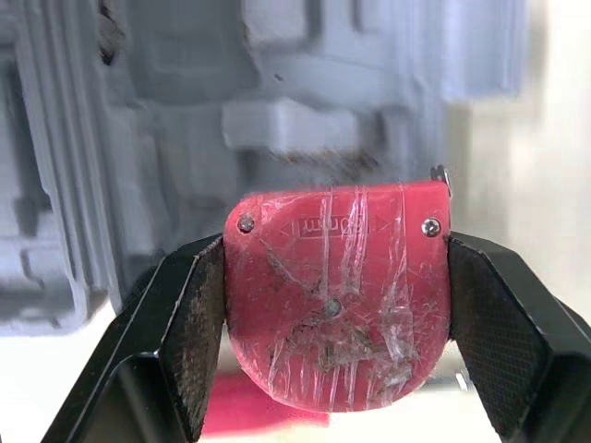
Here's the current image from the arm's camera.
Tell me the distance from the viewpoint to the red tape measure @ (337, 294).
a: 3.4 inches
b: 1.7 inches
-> a
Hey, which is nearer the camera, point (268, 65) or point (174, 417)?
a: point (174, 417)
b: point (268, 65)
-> a
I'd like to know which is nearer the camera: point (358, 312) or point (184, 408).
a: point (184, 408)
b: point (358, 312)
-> a
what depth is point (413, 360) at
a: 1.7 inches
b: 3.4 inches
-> b
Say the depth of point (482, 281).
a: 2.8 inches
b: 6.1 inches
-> a
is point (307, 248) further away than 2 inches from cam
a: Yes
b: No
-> a
